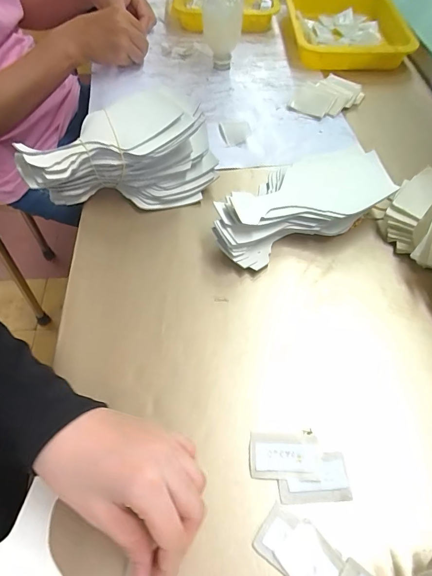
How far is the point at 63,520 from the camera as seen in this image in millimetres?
274

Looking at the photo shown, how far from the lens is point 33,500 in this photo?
10.76 inches

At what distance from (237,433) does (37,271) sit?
1.112 meters

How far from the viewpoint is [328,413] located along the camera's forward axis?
0.321 meters

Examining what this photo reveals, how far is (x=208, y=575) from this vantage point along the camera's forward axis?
0.260 meters

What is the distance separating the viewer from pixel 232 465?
0.300m

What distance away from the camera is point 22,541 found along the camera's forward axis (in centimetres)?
26.2

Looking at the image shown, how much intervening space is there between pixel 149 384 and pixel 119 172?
0.241 meters

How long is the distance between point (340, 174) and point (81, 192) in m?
0.297

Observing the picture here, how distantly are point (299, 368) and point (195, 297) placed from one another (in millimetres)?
125

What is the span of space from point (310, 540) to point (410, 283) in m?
0.256

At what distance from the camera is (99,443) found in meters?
0.235

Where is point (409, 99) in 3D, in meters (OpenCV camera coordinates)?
(0.298, -0.291, 0.581)

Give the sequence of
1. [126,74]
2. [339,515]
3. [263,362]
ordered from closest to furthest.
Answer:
1. [339,515]
2. [263,362]
3. [126,74]

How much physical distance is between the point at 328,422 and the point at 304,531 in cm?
8.3

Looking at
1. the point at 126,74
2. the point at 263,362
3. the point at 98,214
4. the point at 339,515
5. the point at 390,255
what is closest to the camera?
the point at 339,515

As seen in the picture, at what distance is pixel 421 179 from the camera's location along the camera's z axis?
416 mm

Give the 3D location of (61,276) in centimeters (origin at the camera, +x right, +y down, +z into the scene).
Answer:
(-51.5, -3.8, 125.3)

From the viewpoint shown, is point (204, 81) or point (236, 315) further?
point (204, 81)

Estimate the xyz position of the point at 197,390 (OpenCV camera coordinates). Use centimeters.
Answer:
(-1.6, 9.0, 33.0)

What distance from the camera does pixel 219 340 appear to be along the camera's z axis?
14.05 inches

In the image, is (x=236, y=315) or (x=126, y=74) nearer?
(x=236, y=315)

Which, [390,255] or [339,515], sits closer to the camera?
[339,515]
